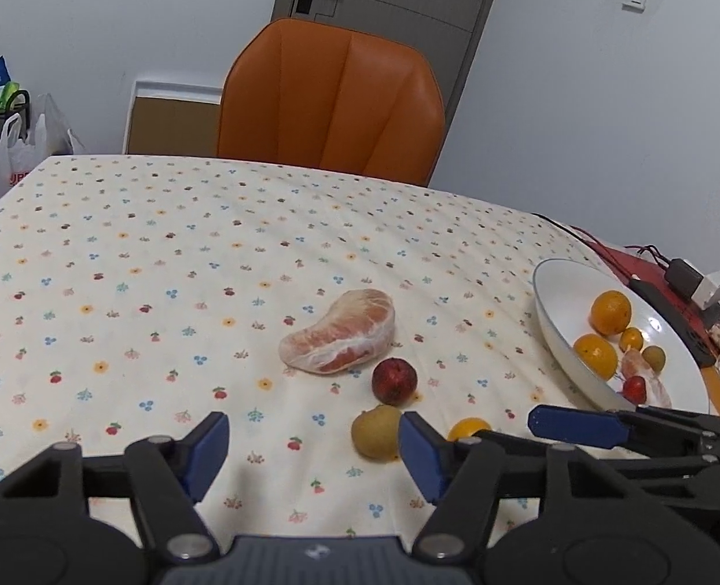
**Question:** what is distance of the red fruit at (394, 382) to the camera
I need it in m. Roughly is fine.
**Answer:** 0.23 m.

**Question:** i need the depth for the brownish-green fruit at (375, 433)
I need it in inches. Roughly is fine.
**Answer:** 8 in.

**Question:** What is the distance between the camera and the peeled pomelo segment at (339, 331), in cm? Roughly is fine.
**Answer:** 25 cm.

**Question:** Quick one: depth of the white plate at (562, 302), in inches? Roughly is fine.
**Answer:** 15 in.

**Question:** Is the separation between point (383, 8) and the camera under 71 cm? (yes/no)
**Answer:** No.

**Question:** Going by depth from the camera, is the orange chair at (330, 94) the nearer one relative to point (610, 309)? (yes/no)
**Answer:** No.

